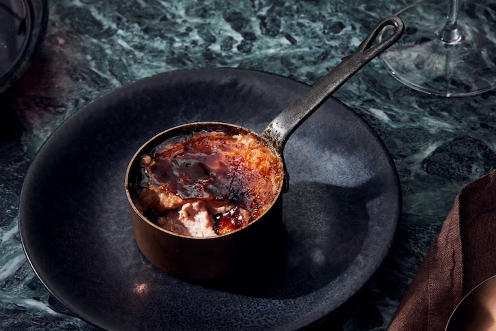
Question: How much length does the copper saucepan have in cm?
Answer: 19.8cm.

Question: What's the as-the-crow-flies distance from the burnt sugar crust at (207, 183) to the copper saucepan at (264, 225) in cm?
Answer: 4.6cm.

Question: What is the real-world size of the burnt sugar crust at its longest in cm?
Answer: 8.9cm.

